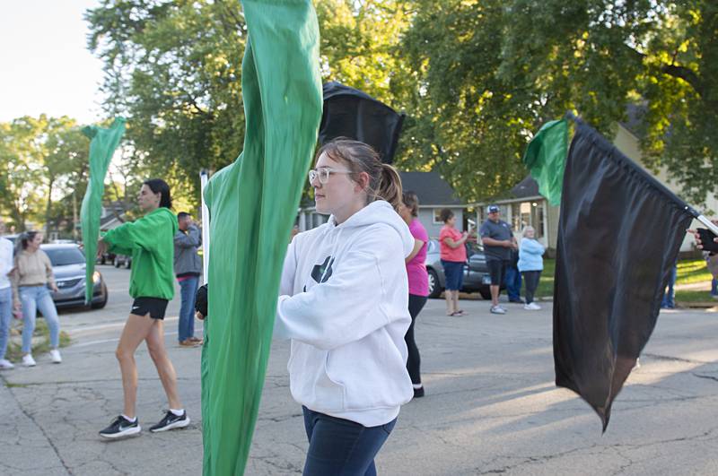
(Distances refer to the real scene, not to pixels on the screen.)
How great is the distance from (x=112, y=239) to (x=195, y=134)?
96.3 feet

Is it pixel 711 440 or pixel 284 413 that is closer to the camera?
pixel 711 440

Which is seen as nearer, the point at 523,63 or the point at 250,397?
the point at 250,397

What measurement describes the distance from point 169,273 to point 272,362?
10.5 feet

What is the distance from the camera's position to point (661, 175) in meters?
34.9

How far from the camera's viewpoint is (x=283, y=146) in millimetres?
2168

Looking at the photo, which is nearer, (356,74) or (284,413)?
(284,413)

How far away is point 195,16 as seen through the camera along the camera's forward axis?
32.3 metres

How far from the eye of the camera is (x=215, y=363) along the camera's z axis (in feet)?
8.04

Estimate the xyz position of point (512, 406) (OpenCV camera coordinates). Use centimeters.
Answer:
(136, 149, 645)

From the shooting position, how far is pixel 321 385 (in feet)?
8.33

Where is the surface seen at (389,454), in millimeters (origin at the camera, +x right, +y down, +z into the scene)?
(213, 1534, 5176)

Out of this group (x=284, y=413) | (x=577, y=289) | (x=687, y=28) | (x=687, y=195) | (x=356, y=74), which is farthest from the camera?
(x=356, y=74)

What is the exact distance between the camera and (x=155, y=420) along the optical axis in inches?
248

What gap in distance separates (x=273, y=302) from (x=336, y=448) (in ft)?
2.23

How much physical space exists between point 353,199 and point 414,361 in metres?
4.25

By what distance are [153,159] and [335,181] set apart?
110 feet

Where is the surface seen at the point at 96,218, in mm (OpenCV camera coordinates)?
(-2038, -153, 5668)

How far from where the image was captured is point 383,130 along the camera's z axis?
241 inches

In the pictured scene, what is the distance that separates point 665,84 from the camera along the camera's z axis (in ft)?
70.4

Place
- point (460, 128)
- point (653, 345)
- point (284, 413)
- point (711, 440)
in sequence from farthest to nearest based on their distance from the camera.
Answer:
point (460, 128) → point (653, 345) → point (284, 413) → point (711, 440)

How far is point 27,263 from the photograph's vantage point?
952cm

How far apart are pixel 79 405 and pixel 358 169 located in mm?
5367
